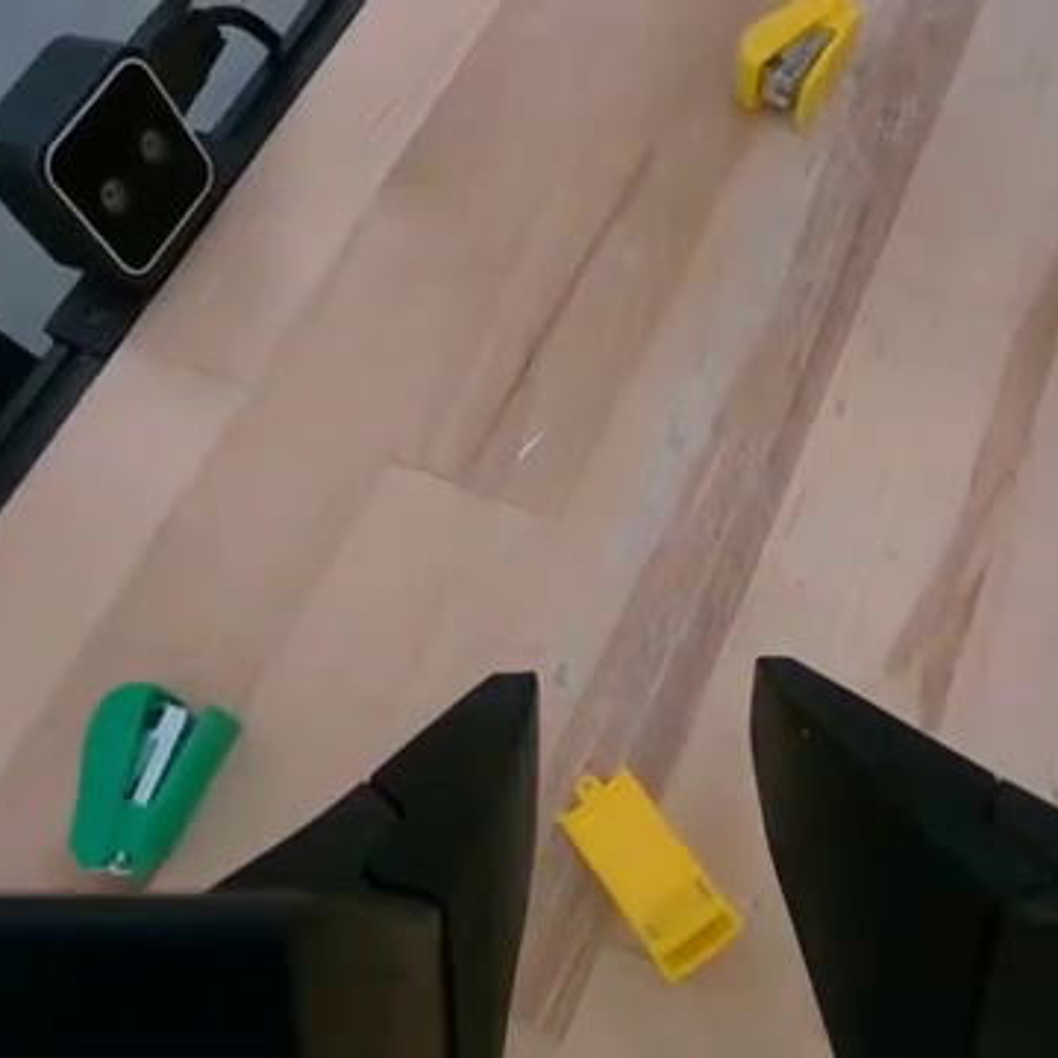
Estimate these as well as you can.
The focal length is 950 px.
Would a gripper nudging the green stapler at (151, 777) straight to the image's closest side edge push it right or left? left
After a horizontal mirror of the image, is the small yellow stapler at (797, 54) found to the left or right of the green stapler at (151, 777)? left
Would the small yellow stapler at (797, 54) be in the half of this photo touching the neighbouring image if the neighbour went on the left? no
